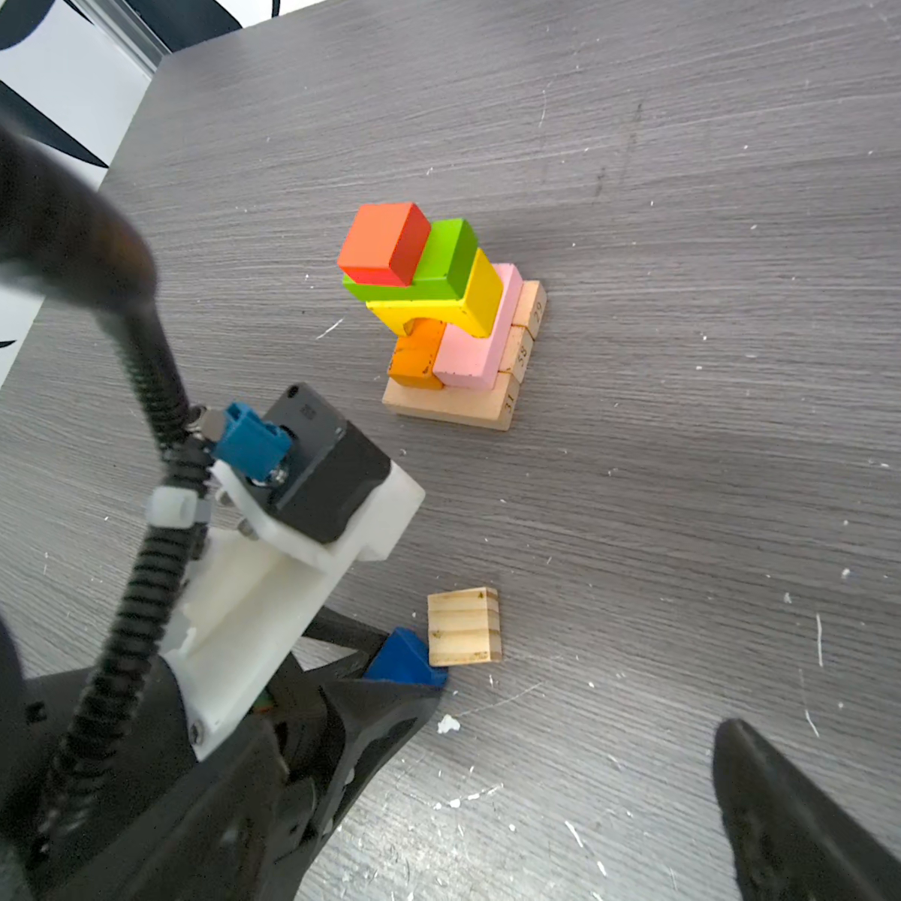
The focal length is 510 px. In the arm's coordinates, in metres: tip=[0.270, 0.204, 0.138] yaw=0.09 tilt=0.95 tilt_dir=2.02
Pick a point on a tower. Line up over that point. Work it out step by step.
Tower: at (443, 312)
Spot straight below the gripper: (630, 709)
Gap right in the image ≈ -0.057 m
Gap up in the image ≈ 0.158 m
Image right, in the arm's axes = (cos(yaw), sin(yaw)) = (cos(0.09), sin(0.09)) = (0.996, 0.090)
Image up, in the arm's axes = (-sin(yaw), cos(yaw)) = (-0.090, 0.996)
Move = gap right × image right + gap up × image up = -0.057 × (0.996, 0.090) + 0.158 × (-0.090, 0.996) = (-0.071, 0.152) m
New position = tip + move = (0.270, 0.204) + (-0.071, 0.152) = (0.199, 0.356) m
Distance to move = √((-0.071)² + 0.152²) = 0.168 m
Lined up to begin with (within 0.02 m)? 0.168 ≥ 0.02, so no
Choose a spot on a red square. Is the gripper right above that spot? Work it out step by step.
Red square: at (384, 242)
Spot straight below the gripper: (630, 709)
Gap right in the image ≈ -0.063 m
Gap up in the image ≈ 0.167 m
Image right, in the arm's axes = (cos(yaw), sin(yaw)) = (cos(0.09), sin(0.09)) = (0.996, 0.090)
Image up, in the arm's axes = (-sin(yaw), cos(yaw)) = (-0.090, 0.996)
Move = gap right × image right + gap up × image up = -0.063 × (0.996, 0.090) + 0.167 × (-0.090, 0.996) = (-0.078, 0.161) m
New position = tip + move = (0.270, 0.204) + (-0.078, 0.161) = (0.192, 0.365) m
Distance to move = √((-0.078)² + 0.161²) = 0.179 m
Lined up (within 0.02 m)? 0.179 ≥ 0.02, so no
